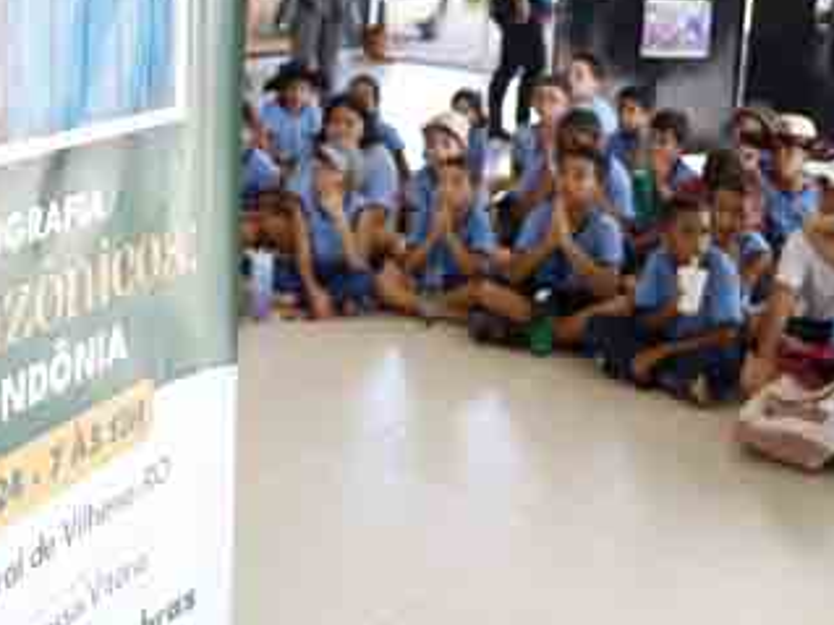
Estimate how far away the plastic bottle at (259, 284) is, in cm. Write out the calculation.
Edge pixels: (260, 249), (260, 319)
Real size ≈ 25.8 cm
Size in the image = 319 - 249 = 70 px
Focal length ≈ 1590 px
Distance from the camera = focal length × real size / size in the image = 1590 × 25.8 / 70 = 586.0 cm
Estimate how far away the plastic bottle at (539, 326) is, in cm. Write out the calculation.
Edge pixels: (545, 287), (540, 355)
Real size ≈ 23.7 cm
Size in the image = √((545 - 540)² + (355 - 287)²) = 68 px
Distance from the camera = focal length × real size / size in the image = 1590 × 23.7 / 68 = 554.2 cm
